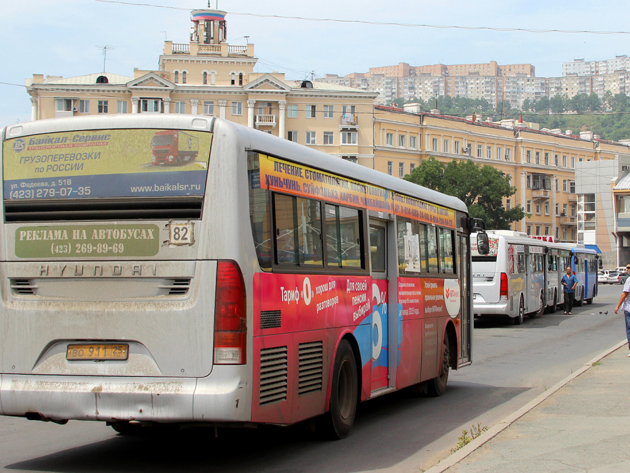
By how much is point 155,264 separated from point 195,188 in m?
0.67

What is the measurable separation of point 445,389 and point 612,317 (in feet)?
73.2

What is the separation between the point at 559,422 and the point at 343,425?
236 centimetres

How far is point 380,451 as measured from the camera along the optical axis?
806 centimetres

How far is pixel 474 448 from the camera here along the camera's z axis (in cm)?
739

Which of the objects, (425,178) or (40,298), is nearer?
(40,298)

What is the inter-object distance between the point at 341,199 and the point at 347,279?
815 millimetres

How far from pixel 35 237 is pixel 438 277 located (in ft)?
21.1

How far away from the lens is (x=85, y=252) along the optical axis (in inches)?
259

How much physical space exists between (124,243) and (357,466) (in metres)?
2.81

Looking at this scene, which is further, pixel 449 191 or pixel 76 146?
pixel 449 191

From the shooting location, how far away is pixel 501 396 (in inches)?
483

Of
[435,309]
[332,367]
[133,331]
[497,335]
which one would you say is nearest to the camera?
[133,331]

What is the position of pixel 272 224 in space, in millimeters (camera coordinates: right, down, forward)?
(-354, -96, 7000)

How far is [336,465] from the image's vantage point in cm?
733

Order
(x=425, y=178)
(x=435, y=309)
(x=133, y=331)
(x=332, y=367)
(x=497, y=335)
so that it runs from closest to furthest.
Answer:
1. (x=133, y=331)
2. (x=332, y=367)
3. (x=435, y=309)
4. (x=497, y=335)
5. (x=425, y=178)

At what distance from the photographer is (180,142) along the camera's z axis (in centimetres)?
661

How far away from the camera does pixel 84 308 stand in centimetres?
654

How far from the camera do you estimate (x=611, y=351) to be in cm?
1738

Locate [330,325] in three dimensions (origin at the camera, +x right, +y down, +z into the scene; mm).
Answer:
(150, 838, 7944)

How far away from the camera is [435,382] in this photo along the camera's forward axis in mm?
11957

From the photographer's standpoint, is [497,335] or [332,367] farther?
[497,335]

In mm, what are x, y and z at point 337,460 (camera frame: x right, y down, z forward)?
(203, 2009, 7539)
